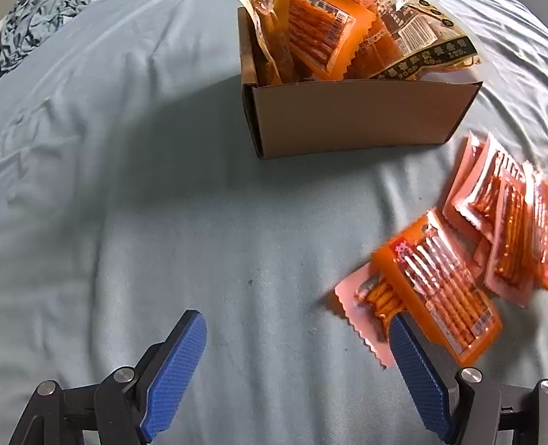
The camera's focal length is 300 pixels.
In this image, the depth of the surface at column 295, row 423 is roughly 15.2 centimeters.
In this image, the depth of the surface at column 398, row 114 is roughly 19.6 centimeters.
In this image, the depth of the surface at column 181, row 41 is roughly 33.5 centimeters.
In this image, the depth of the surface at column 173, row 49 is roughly 32.8 centimeters.
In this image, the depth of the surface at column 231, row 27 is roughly 33.9 centimeters.
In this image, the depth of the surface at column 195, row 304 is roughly 18.9 centimeters.
